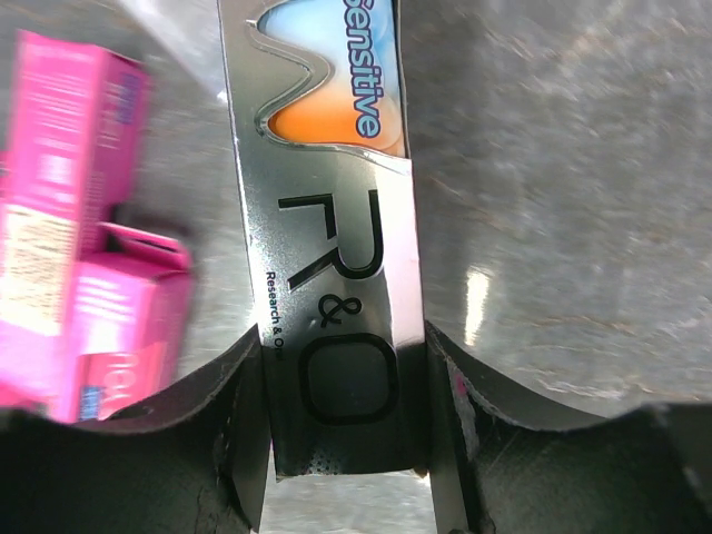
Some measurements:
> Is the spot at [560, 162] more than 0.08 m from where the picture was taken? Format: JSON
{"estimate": true}
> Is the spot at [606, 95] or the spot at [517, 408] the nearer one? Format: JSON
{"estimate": "spot at [517, 408]"}
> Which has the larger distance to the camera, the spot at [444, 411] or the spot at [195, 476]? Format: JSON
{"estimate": "spot at [444, 411]"}
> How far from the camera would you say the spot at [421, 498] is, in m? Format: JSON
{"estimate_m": 0.213}
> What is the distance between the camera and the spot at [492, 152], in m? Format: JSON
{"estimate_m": 0.190}
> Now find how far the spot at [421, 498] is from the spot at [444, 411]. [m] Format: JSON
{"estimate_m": 0.144}
